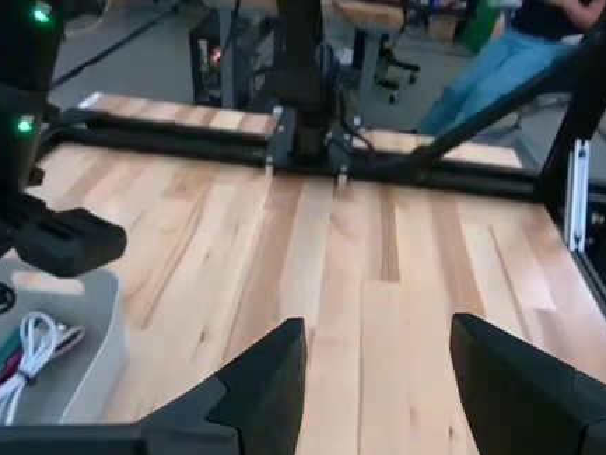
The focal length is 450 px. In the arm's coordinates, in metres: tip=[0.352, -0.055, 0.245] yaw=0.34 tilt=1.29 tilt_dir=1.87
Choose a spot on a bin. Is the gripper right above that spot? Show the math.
Bin: pixel (80, 349)
Where the gripper would land: below the image
Error right in the image ≈ -0.190 m
Error up in the image ≈ 0.179 m
Image right, in the arm's axes = (cos(yaw), sin(yaw)) = (cos(0.34), sin(0.34)) = (0.943, 0.333)
Image up, in the arm's axes = (-sin(yaw), cos(yaw)) = (-0.333, 0.943)
Move = error right · image right + error up · image up = -0.190 · (0.943, 0.333) + 0.179 · (-0.333, 0.943) = (-0.239, 0.106) m
New position = tip + move = (0.352, -0.055) + (-0.239, 0.106) = (0.113, 0.051) m
Distance to move = √((-0.239)² + 0.106²) = 0.261 m
Lined up (within 0.02 m)? 0.261 ≥ 0.02, so no
